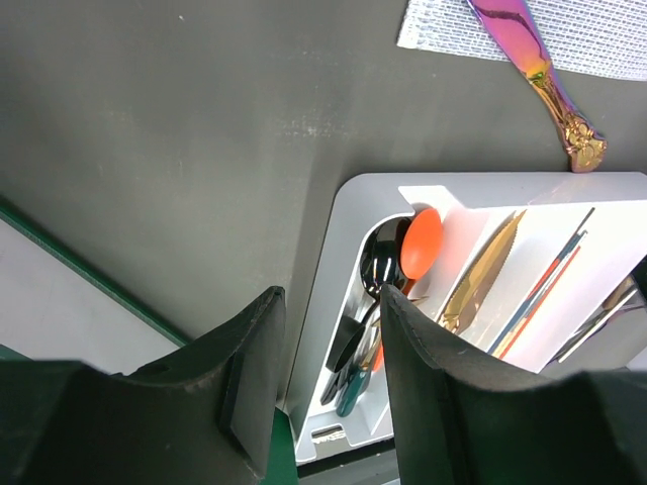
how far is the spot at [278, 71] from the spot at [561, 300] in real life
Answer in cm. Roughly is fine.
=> 35 cm
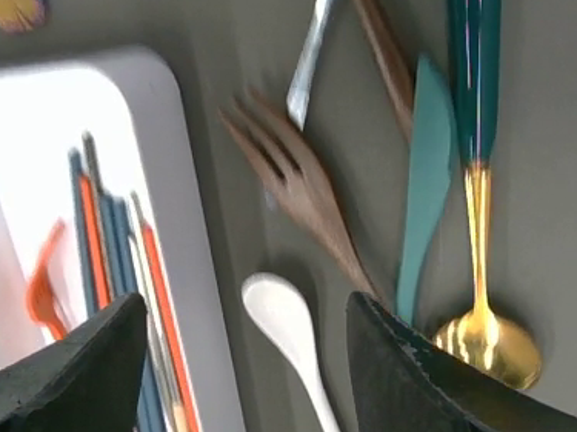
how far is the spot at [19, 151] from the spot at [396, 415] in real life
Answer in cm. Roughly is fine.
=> 21 cm
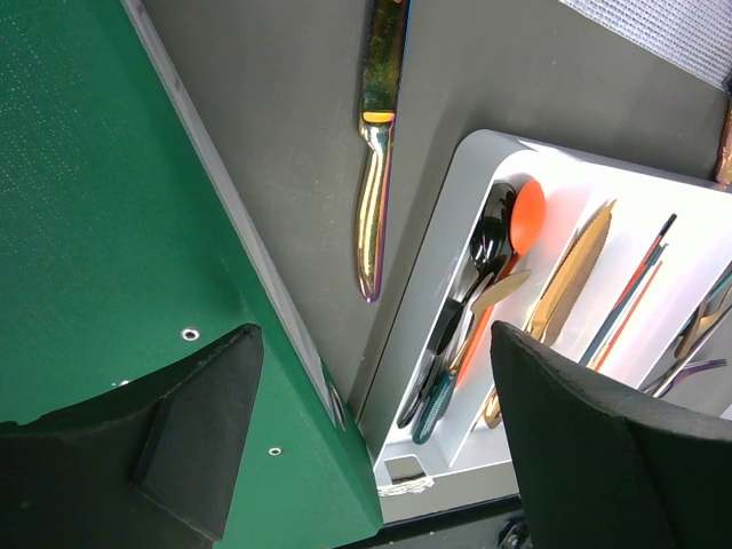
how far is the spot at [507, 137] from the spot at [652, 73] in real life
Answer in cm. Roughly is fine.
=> 12 cm
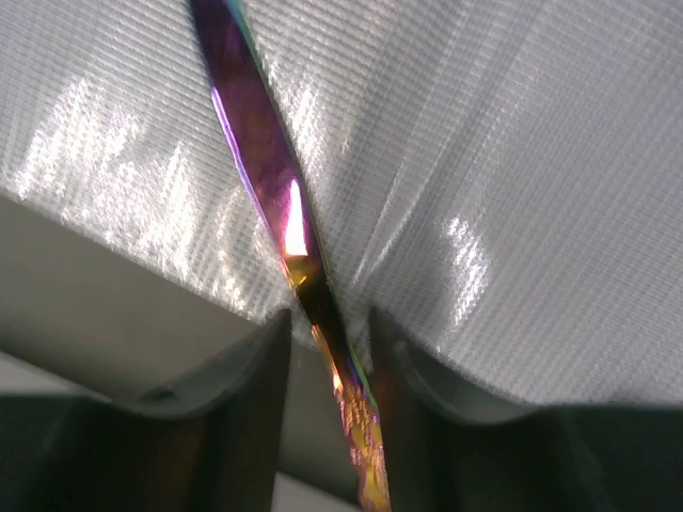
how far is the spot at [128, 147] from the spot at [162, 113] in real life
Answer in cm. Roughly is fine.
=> 2 cm
